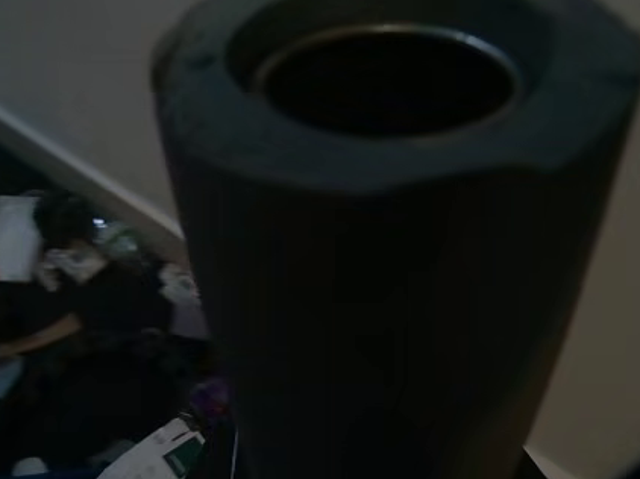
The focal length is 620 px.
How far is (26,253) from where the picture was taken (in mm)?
979

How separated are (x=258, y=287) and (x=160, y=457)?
1.765ft

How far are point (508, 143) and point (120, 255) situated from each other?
3.244 feet

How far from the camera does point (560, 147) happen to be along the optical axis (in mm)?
49

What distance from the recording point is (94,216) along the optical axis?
1014 mm

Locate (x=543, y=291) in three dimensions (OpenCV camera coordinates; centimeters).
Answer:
(2.1, 0.5, 5.9)

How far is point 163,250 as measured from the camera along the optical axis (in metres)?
0.989

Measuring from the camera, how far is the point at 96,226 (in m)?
1.007

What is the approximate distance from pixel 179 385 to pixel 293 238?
2.753ft

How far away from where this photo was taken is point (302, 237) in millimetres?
51

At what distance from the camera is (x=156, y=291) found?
0.960m

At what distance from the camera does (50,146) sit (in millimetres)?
1054

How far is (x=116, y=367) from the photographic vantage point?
87.1 centimetres

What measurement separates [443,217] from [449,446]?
0.026 m

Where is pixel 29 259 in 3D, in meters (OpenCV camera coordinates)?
(-0.470, 0.033, 0.975)

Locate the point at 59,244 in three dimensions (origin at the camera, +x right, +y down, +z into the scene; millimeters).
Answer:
(-427, 9, 992)
